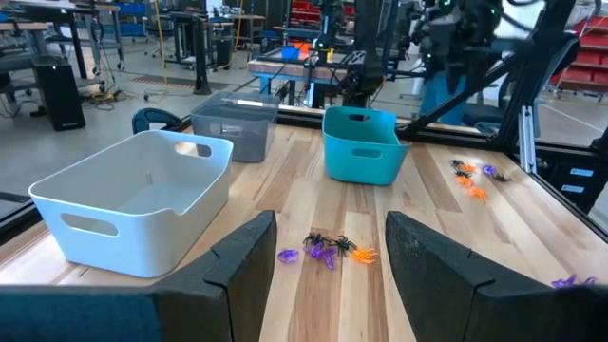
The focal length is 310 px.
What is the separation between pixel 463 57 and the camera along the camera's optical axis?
0.53m

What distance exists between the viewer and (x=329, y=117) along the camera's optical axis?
0.64 meters

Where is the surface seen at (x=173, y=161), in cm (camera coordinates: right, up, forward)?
(-19.6, 1.8, 45.3)

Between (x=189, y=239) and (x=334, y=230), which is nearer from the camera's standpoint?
(x=189, y=239)

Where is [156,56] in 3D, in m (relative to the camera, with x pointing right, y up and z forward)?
(-2.659, 2.082, 5.411)

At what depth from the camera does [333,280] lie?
321mm

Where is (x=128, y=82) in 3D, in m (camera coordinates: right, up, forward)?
(-2.566, 1.327, 4.407)

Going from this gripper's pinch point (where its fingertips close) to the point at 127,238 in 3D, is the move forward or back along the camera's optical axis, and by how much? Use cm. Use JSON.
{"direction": "forward", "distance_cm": 16.6}

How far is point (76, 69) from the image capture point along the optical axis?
3608mm

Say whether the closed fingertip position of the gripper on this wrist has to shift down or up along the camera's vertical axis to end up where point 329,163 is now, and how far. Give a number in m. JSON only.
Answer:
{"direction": "up", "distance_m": 0.036}

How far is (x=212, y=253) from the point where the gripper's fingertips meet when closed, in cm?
4.9

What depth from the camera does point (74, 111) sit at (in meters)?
2.87

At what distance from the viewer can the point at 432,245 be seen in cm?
7.8

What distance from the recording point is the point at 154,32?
4947mm

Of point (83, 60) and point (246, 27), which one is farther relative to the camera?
point (246, 27)

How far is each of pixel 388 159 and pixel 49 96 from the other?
3350 mm

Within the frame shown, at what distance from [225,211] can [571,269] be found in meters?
0.44

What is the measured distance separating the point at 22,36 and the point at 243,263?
4.37 m

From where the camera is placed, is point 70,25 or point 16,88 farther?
point 70,25

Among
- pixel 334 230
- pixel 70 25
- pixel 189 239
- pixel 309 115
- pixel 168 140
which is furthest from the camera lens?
pixel 70 25

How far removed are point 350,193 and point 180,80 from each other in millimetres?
4998

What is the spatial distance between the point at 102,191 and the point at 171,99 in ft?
13.44

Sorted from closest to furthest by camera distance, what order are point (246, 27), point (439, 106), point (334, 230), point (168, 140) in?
point (334, 230) → point (168, 140) → point (439, 106) → point (246, 27)

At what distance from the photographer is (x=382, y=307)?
29.5cm

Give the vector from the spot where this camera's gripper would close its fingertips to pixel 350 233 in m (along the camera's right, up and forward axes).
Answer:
(0.046, -0.057, 0.287)

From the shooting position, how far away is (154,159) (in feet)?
1.47
